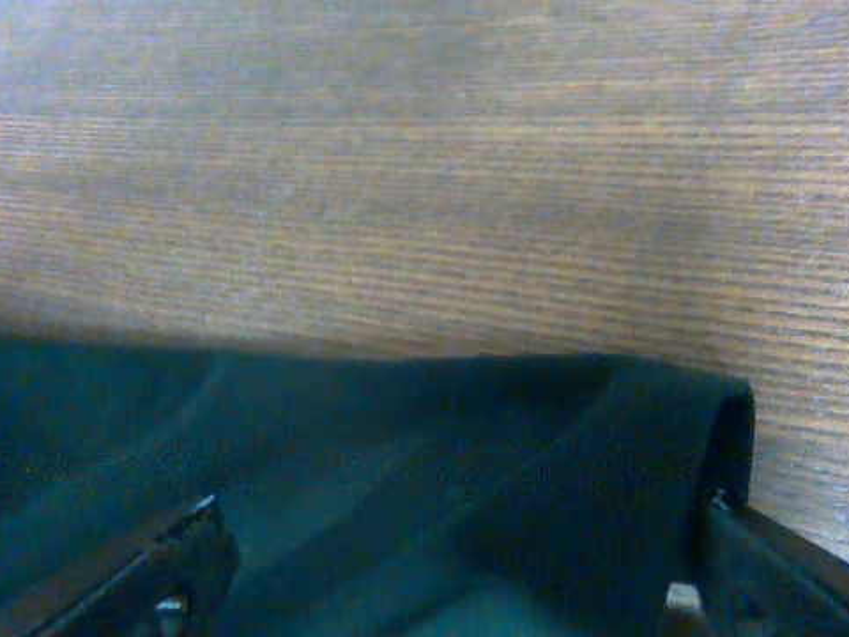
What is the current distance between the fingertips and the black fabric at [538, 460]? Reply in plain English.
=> Distance from the claw tips to the black fabric at [538, 460] is estimated at 29 mm.
